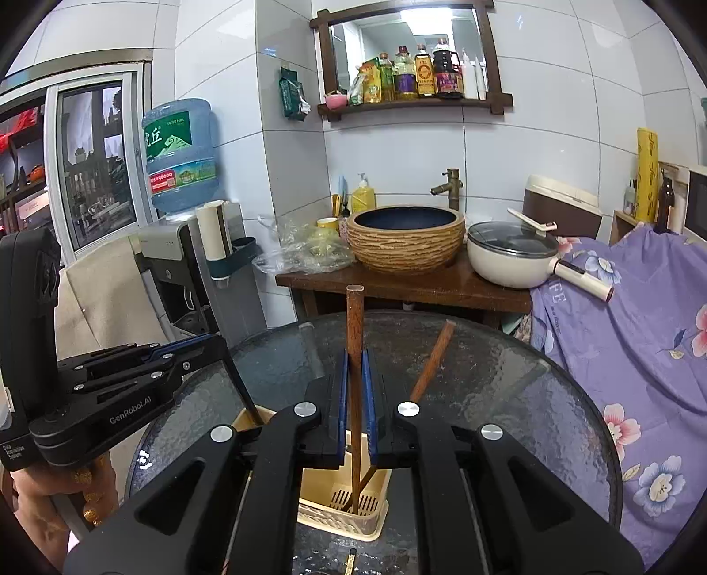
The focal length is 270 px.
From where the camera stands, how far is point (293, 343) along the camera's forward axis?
57.0cm

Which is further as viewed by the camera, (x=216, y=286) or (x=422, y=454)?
(x=216, y=286)

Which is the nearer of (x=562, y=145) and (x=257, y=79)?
(x=257, y=79)

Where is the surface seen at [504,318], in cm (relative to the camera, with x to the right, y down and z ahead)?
(42.3, 9.2, 67.4)

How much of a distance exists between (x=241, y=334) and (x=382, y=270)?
2.002 ft

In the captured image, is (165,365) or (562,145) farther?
(562,145)

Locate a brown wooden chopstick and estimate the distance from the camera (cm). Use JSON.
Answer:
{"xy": [355, 319], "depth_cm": 11.7}

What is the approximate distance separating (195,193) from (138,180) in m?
0.357

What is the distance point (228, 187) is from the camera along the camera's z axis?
0.888 m

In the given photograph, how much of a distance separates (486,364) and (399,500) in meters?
0.294

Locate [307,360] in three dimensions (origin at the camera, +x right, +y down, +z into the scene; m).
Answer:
(-0.090, 0.148, 0.516)

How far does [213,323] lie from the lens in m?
0.862

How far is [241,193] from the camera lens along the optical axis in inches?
34.61

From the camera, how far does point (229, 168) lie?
2.792ft

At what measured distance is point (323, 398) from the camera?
0.087 meters

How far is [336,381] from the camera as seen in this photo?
9.6cm

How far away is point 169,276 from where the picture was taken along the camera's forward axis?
0.807 metres

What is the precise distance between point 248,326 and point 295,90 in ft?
3.025
